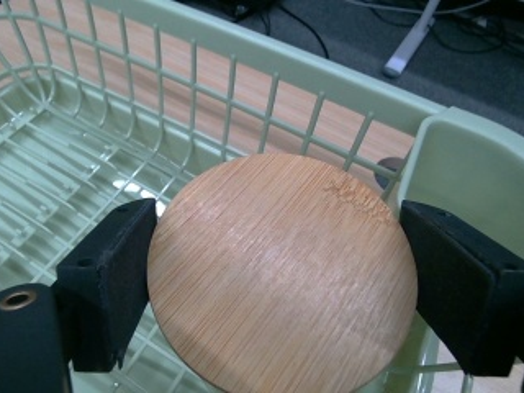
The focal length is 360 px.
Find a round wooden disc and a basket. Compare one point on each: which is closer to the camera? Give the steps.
Round wooden disc: pixel (282, 274), depth ≈ 8.4 cm
Basket: pixel (77, 102), depth ≈ 32.3 cm
Comparison: 8.4 < 32.3
Closer to the camera: round wooden disc
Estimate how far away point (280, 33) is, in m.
1.519
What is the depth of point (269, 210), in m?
0.093
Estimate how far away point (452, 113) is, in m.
0.179
